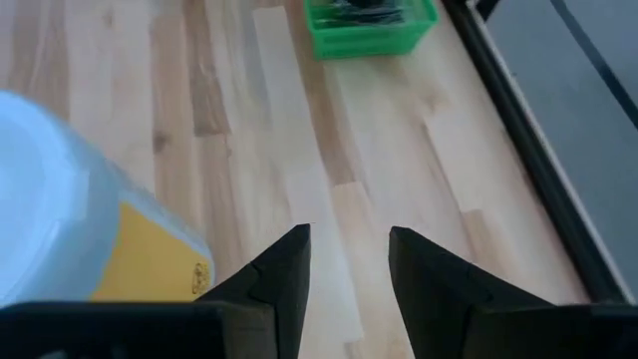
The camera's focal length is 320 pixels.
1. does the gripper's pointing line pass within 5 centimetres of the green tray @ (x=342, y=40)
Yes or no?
no
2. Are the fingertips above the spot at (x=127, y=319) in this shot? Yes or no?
yes
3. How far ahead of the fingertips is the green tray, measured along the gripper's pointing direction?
31.4 centimetres
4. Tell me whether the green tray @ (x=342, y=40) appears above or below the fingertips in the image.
above
